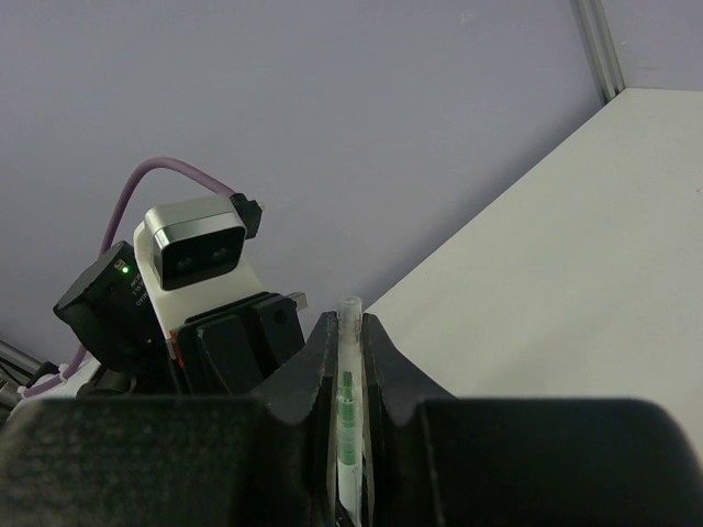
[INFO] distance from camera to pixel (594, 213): 0.606 metres
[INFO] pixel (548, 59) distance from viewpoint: 0.717 metres
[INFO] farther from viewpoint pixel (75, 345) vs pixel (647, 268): pixel (75, 345)
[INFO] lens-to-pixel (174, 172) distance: 0.599 metres
